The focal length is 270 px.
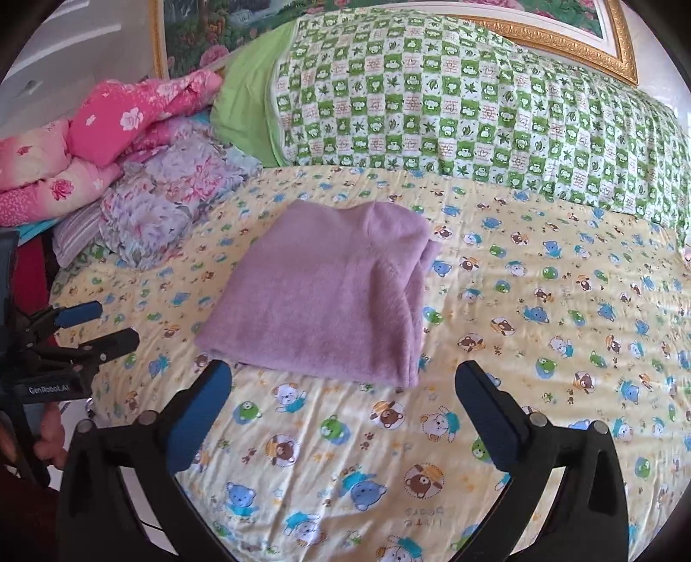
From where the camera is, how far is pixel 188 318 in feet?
1.072

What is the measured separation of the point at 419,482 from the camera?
0.160 meters

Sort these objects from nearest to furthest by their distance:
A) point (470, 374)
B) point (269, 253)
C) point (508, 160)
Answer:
point (470, 374), point (269, 253), point (508, 160)

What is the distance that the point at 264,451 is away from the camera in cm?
19.2

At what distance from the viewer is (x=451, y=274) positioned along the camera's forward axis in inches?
13.95

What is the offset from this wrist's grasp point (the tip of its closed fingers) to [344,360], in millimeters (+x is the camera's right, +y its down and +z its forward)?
(0, 27, 101)

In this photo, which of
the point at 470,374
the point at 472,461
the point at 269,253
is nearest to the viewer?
the point at 470,374

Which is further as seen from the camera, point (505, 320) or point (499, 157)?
point (499, 157)

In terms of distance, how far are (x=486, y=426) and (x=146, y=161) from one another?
31.61 inches

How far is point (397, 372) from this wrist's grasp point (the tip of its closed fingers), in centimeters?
10.2

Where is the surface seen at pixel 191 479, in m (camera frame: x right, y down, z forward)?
(-0.139, 0.174, 0.167)

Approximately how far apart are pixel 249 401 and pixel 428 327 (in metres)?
0.209

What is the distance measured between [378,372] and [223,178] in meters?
0.635

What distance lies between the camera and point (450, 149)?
0.466 meters

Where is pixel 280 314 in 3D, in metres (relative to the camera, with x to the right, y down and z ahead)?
(-0.064, 0.026, 0.262)

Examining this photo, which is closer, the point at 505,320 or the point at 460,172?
the point at 505,320

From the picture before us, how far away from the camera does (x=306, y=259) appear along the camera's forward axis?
0.297 m

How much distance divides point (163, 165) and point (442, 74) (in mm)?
676

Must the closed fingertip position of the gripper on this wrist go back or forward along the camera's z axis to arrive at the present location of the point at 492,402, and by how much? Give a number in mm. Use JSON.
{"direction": "back", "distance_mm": 56}

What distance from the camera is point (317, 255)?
30.1 centimetres

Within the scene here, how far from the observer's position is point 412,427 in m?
0.201

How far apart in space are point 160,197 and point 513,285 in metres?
0.712

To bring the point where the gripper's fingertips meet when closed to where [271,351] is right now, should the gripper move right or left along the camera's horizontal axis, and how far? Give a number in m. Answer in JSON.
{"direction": "left", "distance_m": 0.071}

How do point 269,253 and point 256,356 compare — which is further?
point 269,253

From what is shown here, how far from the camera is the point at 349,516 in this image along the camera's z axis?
0.148 m

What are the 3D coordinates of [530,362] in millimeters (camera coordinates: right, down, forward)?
(188, 74, 214)

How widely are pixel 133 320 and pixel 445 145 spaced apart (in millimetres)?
660
